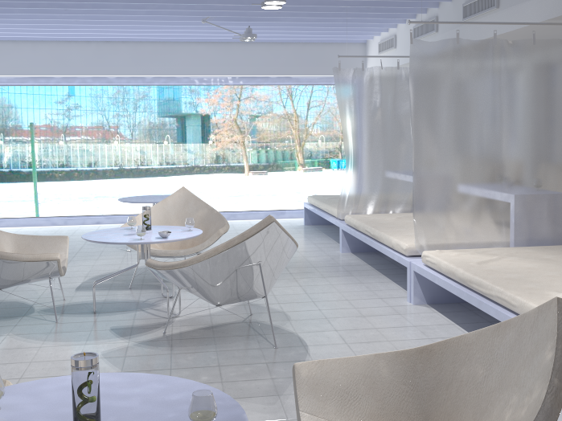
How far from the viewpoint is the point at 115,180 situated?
1135 cm

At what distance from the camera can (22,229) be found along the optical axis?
30.7ft

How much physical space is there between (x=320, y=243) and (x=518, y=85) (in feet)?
11.0

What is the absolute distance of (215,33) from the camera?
8.87 metres

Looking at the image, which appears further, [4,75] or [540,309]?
[4,75]

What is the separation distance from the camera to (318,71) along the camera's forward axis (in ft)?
32.3

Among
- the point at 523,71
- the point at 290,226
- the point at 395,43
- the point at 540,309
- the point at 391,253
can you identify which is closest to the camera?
the point at 540,309

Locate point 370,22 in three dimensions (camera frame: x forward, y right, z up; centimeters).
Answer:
(808, 102, 215)

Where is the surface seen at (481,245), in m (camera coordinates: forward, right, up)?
(5.14, 1.45, -0.25)

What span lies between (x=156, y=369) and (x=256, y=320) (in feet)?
3.46

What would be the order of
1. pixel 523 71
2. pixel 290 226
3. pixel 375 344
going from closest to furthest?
pixel 375 344 < pixel 523 71 < pixel 290 226

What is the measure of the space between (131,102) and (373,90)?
531 cm

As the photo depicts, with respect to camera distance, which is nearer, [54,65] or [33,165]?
[54,65]

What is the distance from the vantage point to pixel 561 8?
4831 millimetres

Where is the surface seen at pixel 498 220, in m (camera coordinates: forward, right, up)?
(5.12, 1.57, -0.07)

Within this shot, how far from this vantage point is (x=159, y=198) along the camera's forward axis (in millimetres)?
7585

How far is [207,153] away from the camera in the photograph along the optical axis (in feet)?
37.7

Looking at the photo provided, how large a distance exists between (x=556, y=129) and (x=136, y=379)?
404 cm

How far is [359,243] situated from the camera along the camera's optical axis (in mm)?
7210

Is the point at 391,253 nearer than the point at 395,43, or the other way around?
the point at 391,253

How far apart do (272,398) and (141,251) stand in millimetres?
1982

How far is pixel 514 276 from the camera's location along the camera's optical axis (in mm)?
3985

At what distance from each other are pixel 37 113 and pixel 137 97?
5.10 ft
